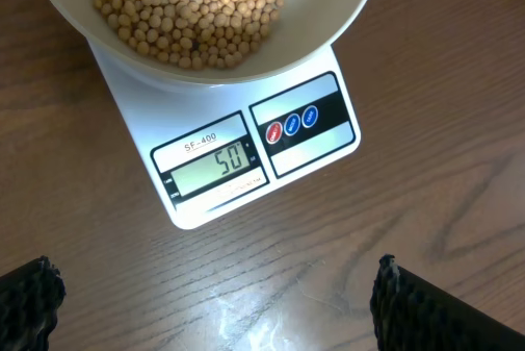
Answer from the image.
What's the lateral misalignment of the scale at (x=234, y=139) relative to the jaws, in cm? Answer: right: 1.1
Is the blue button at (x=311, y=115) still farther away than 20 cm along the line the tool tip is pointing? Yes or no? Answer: No
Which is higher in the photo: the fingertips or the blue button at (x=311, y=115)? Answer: The blue button at (x=311, y=115)
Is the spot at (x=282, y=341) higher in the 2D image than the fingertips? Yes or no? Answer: No
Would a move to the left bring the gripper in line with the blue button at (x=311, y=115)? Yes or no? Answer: No
